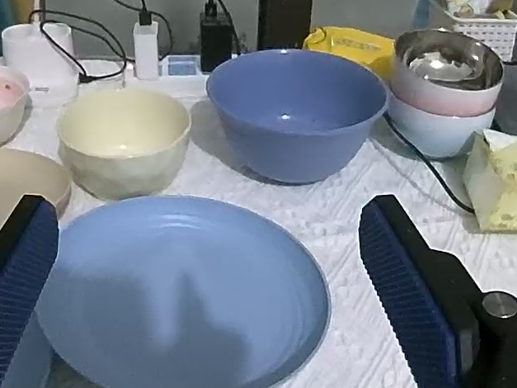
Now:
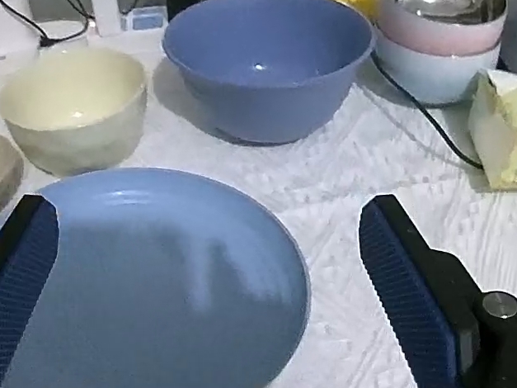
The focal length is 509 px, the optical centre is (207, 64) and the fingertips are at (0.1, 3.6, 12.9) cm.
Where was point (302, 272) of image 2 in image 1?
[323, 289]
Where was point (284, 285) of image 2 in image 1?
[307, 300]
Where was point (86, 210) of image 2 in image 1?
[131, 228]
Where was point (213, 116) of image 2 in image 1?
[243, 157]
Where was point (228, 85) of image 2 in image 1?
[262, 129]
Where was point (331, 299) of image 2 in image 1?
[345, 313]
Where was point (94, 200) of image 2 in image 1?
[139, 220]
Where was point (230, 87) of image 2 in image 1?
[264, 131]
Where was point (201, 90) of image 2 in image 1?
[237, 132]
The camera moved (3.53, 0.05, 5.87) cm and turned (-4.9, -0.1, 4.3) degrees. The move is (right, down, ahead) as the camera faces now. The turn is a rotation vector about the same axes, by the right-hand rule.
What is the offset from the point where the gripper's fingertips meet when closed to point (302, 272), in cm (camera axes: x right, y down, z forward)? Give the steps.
Match in image 1: (323, 289)
Lens distortion: too large to triangulate
Depth ≈ 26.6 cm
Right of the camera ≈ 5.3 cm
Down from the camera ≈ 11.6 cm
Offset = (right, down, depth) - fingertips = (5.3, 11.6, 26.6) - (0.1, 3.6, 12.9) = (5.2, 8.0, 13.7) cm
Between the fingers? no
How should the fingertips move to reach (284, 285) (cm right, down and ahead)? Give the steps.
Match in image 1: (307, 300)
Lens distortion: too large to triangulate
Depth ≈ 27.6 cm
Right of the camera ≈ 4.5 cm
Down from the camera ≈ 12.9 cm
Offset = (right, down, depth) - fingertips = (4.5, 12.9, 27.6) - (0.1, 3.6, 12.9) = (4.4, 9.3, 14.7) cm
Between the fingers? no
